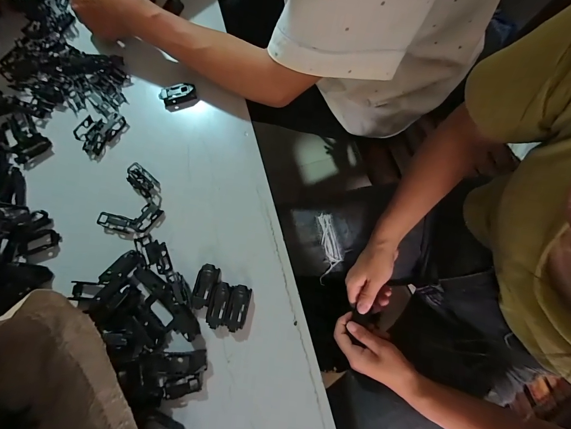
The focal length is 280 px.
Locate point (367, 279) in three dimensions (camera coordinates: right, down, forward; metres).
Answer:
(0.121, 0.095, 0.415)

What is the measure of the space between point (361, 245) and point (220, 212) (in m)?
0.23

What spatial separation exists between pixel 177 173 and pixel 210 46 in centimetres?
16.4

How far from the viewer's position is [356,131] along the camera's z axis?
548 millimetres

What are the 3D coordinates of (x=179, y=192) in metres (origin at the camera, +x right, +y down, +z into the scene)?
(-0.139, -0.029, 0.371)

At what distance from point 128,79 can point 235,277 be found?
0.33 metres

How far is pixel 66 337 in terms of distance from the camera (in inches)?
10.71

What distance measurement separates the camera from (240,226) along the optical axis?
14.12 inches

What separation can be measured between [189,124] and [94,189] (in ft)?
0.50

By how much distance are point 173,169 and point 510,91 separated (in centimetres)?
37.3

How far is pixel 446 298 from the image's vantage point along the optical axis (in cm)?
41.7

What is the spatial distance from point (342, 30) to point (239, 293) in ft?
0.97

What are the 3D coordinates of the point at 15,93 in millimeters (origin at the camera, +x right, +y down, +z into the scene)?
(-396, -177, 414)

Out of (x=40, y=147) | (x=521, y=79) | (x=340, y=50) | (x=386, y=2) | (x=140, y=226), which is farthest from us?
(x=40, y=147)

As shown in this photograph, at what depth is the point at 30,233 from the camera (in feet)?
1.16

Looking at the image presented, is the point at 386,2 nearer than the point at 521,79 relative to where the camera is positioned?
No

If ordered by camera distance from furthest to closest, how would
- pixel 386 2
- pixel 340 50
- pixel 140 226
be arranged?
pixel 140 226, pixel 340 50, pixel 386 2

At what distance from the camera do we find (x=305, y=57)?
31.1cm

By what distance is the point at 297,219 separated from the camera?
0.46 meters

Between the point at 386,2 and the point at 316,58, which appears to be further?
the point at 316,58

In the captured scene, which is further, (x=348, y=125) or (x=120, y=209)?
(x=348, y=125)

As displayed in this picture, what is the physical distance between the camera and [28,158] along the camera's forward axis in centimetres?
38.6

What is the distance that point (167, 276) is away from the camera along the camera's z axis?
336 millimetres
